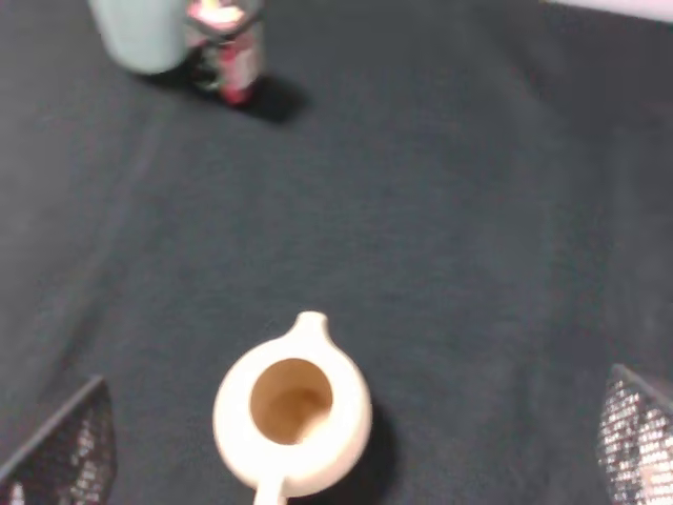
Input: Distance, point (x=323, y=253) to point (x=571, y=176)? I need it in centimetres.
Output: 19.8
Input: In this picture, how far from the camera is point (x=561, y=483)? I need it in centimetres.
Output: 38.2
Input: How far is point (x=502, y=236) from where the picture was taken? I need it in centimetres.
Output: 46.1
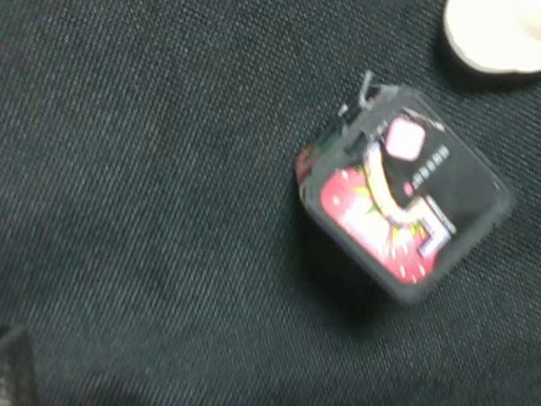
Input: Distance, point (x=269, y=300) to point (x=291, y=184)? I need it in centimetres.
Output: 4.3
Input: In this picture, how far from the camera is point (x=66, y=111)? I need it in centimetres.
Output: 25.7
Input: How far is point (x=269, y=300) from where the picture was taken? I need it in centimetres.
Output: 26.5
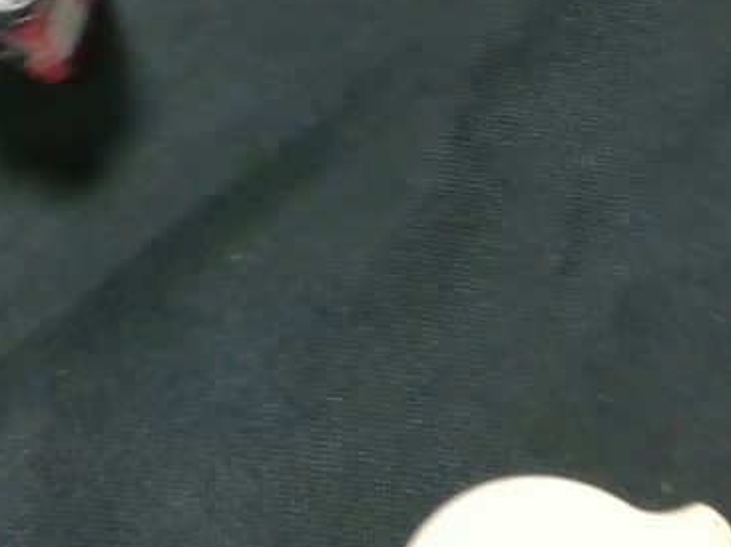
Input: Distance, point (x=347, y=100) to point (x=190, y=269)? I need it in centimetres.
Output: 7.4
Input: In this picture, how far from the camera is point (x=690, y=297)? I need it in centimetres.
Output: 39.2
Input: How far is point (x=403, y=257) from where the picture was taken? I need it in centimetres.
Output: 38.3
